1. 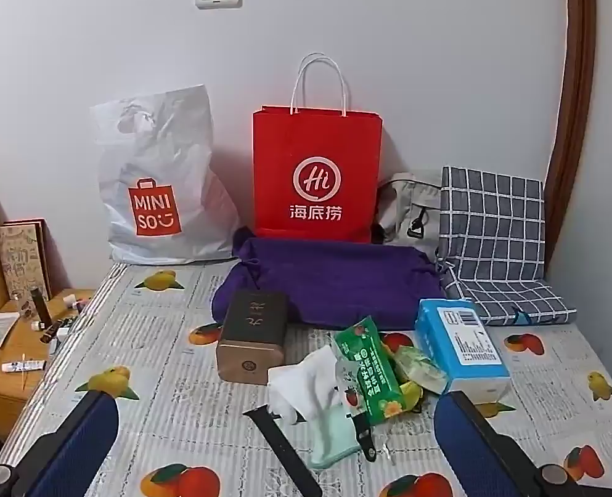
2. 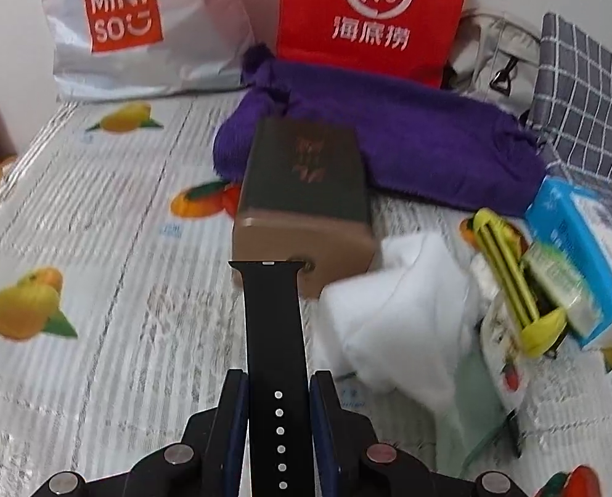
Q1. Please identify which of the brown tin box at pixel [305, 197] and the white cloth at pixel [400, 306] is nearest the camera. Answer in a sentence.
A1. Comparing the brown tin box at pixel [305, 197] with the white cloth at pixel [400, 306], the nearer to the camera is the white cloth.

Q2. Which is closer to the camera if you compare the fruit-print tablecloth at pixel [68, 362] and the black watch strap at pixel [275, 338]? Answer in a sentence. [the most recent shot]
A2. Of the fruit-print tablecloth at pixel [68, 362] and the black watch strap at pixel [275, 338], the shallower in depth is the black watch strap.

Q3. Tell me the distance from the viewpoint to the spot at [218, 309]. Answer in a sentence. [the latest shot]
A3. Along the camera's viewing axis, the spot at [218, 309] is 9.1 in out.

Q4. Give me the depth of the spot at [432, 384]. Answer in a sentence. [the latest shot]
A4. Seen from the camera, the spot at [432, 384] lies at a depth of 6.3 in.

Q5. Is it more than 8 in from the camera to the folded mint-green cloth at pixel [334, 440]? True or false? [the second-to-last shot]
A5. true

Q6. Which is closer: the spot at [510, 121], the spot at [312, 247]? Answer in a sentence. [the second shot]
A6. In the depth comparison of the spot at [510, 121] and the spot at [312, 247], the closer one is the spot at [312, 247].

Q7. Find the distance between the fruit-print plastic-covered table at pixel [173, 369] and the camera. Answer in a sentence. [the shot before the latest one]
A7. From the lens, the fruit-print plastic-covered table at pixel [173, 369] is about 18.1 in away.

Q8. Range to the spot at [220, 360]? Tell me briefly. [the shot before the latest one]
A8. The spot at [220, 360] is at a depth of 17.2 in.

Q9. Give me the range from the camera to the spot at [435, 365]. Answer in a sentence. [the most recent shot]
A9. The distance from the camera to the spot at [435, 365] is 6.4 in.

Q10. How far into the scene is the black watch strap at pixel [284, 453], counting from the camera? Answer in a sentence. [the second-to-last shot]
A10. The estimated depth of the black watch strap at pixel [284, 453] from the camera is 14.4 in.

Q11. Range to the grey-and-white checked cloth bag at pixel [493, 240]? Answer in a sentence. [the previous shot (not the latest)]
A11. Along the camera's viewing axis, the grey-and-white checked cloth bag at pixel [493, 240] is 26.9 in out.

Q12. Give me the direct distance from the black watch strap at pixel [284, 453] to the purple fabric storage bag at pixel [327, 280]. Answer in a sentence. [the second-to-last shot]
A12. A straight line from the black watch strap at pixel [284, 453] to the purple fabric storage bag at pixel [327, 280] would be 13.8 in long.

